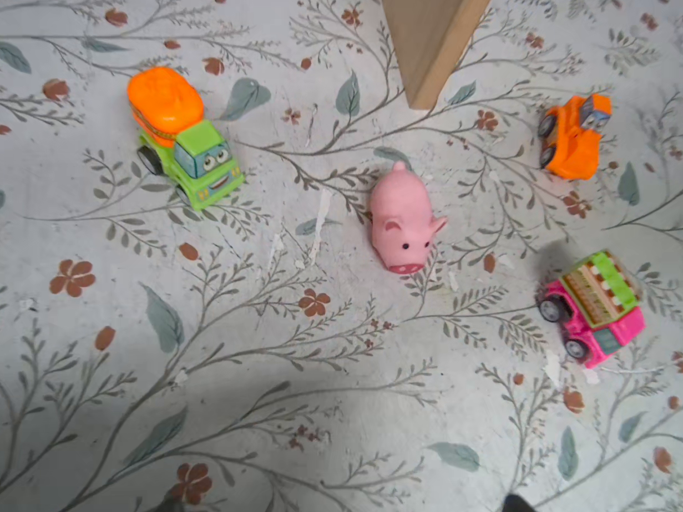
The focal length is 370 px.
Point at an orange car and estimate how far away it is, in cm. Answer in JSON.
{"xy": [572, 122], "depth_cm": 22.4}
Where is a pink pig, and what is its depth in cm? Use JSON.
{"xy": [406, 224], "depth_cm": 17.5}
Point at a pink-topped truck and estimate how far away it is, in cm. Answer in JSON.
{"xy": [591, 300], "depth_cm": 18.2}
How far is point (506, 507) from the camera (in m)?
0.091
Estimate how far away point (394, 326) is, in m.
0.187
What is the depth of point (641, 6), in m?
0.315
